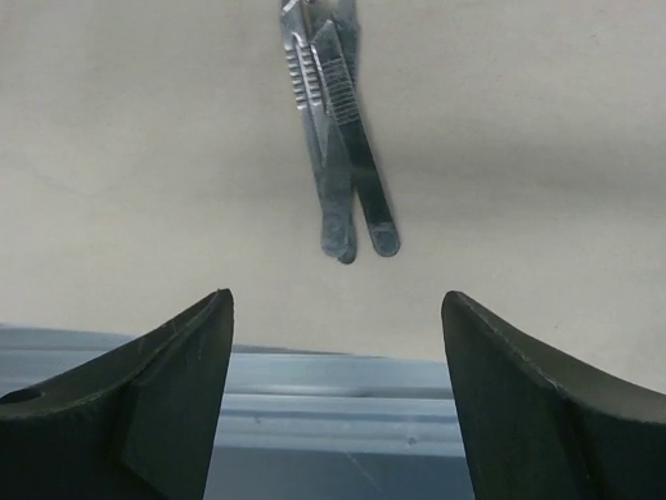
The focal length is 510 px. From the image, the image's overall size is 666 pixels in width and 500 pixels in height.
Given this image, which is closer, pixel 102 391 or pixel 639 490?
pixel 639 490

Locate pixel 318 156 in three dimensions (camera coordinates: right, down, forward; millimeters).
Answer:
(-6, -36, 196)

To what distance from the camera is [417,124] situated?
18.3 centimetres

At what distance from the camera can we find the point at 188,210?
0.219 m

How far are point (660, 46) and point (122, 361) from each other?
0.584 feet

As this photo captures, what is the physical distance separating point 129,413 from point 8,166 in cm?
19.3

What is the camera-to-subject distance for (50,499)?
6.1cm

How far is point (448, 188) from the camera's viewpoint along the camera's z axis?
0.635 feet

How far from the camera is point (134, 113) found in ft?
0.654

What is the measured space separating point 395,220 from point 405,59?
62 millimetres

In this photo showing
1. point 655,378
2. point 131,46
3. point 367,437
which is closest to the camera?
point 131,46

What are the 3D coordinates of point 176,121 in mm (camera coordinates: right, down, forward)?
(-61, -50, 198)

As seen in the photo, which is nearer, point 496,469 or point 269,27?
point 496,469

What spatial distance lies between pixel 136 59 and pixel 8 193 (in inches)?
3.85

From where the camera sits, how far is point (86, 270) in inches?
9.74

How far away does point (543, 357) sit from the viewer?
93 millimetres

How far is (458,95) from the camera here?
17.5 cm

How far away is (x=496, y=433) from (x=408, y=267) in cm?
11.9

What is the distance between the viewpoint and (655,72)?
161 mm

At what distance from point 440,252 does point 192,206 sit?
0.350 feet

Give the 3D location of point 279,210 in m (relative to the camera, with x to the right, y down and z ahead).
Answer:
(-0.022, -0.017, 0.211)

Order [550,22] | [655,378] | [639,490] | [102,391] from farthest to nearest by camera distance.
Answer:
[655,378] → [550,22] → [102,391] → [639,490]

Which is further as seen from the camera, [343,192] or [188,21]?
[343,192]
